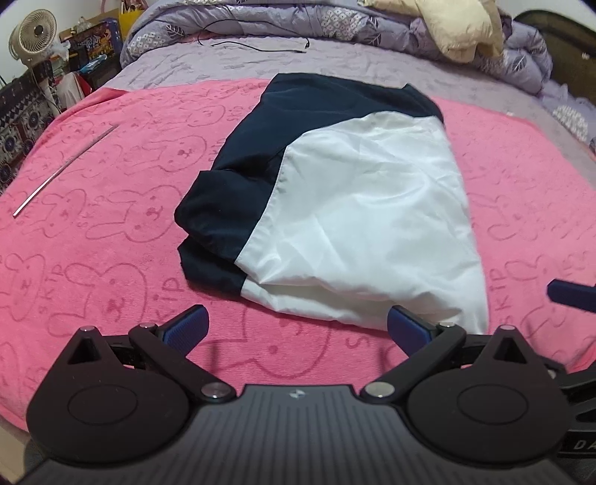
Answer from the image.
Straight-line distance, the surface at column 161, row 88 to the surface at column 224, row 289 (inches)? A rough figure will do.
The distance is about 21 inches.
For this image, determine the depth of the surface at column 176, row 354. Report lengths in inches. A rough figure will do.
It's roughly 3 inches from the lens.
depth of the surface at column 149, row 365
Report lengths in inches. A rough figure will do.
Around 3 inches.
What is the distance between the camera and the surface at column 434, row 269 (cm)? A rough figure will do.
Maybe 16 centimeters.
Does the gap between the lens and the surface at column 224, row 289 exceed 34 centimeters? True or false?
False.
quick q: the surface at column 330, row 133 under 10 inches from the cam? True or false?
True.
